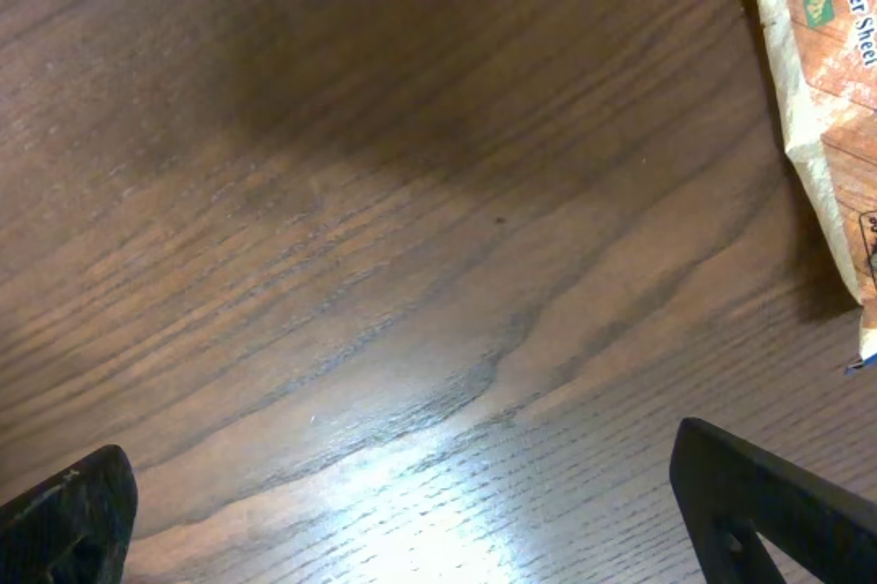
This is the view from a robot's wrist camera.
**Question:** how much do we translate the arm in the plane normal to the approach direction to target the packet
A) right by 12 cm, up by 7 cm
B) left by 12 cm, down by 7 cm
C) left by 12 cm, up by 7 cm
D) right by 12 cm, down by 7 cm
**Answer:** A

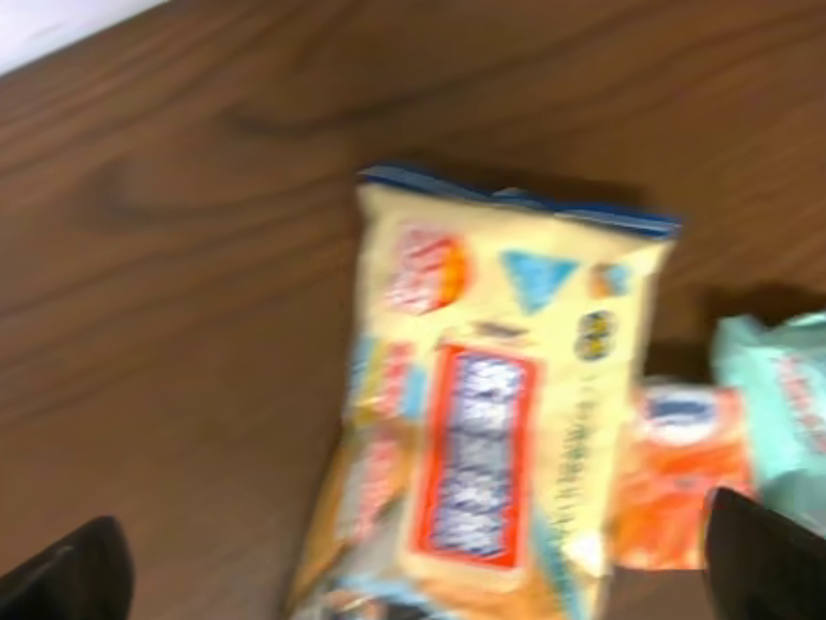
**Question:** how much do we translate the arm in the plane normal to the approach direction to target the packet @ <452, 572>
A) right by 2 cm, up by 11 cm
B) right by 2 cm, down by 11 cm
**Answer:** B

